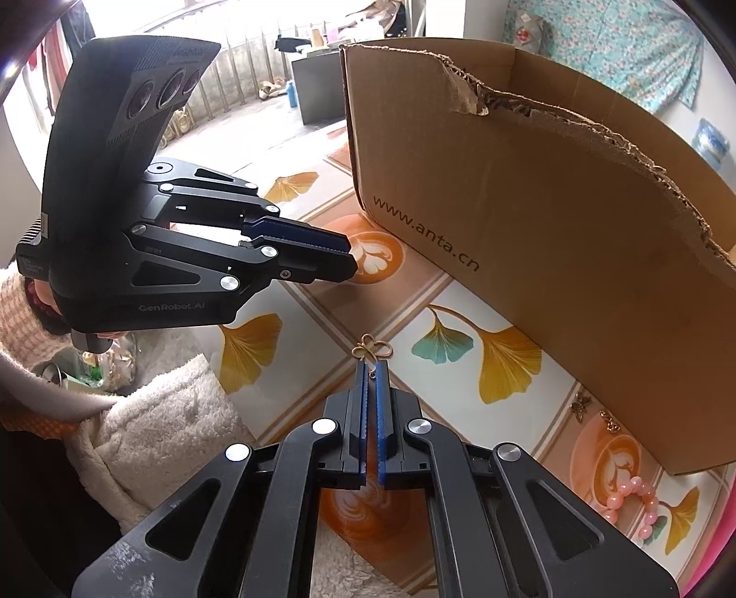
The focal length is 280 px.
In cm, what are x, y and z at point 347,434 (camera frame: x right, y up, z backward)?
(-0.8, -3.8, -7.5)

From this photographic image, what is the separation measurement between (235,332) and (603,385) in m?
0.20

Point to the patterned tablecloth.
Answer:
(258, 350)

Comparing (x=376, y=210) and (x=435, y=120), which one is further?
(x=376, y=210)

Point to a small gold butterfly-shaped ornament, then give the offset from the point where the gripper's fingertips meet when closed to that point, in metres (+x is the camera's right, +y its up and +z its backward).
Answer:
[374, 351], offset (-0.002, 0.013, -0.005)

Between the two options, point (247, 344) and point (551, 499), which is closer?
point (551, 499)

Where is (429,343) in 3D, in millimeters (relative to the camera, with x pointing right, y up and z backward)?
(27, -20, -136)

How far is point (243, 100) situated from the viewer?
1.63 m

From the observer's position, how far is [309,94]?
109.2cm

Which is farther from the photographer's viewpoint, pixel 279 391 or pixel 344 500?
pixel 279 391

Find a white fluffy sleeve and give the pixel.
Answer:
(161,414)

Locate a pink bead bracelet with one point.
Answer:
(630, 504)

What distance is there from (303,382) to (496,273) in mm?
106

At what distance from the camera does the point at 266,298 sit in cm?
15.4

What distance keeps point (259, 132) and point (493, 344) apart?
1727 millimetres

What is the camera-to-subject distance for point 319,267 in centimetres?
12.5

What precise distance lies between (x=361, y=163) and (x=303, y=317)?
0.09 metres

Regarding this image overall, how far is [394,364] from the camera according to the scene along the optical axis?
0.13 m

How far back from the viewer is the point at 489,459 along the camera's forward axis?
65mm

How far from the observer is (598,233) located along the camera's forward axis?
0.07 meters

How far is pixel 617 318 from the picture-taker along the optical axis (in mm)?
82
